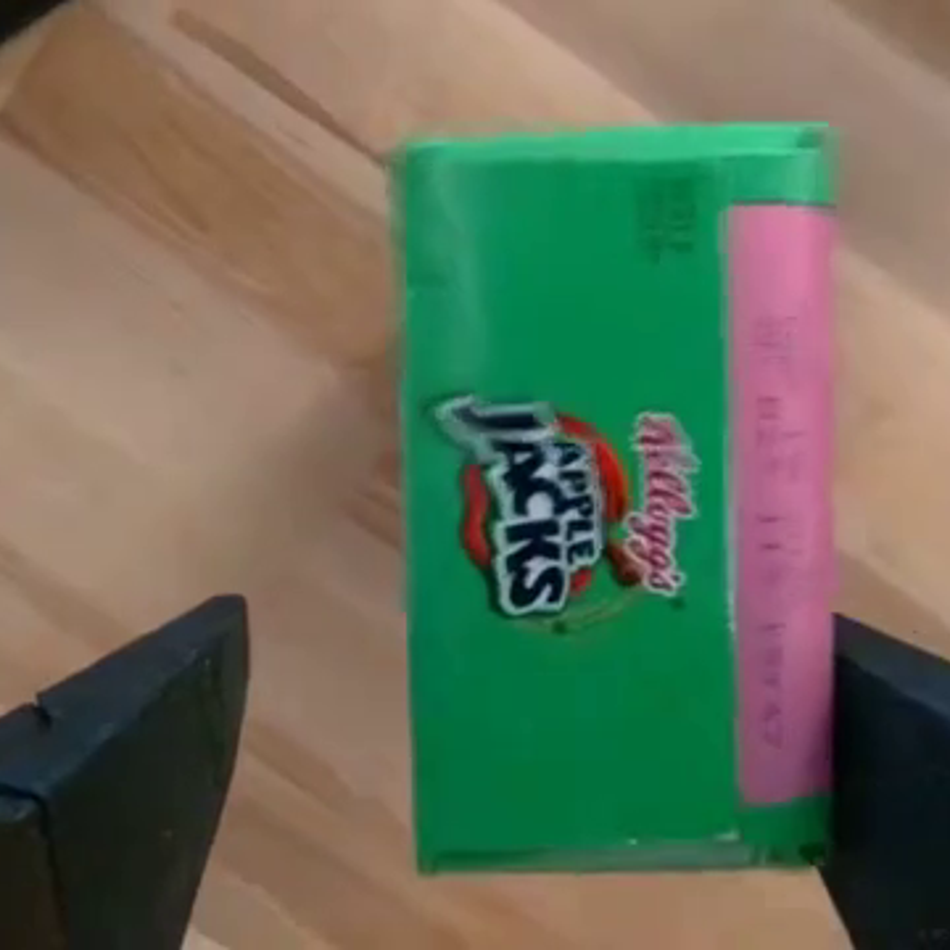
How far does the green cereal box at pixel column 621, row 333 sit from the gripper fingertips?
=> 45 millimeters in a straight line.
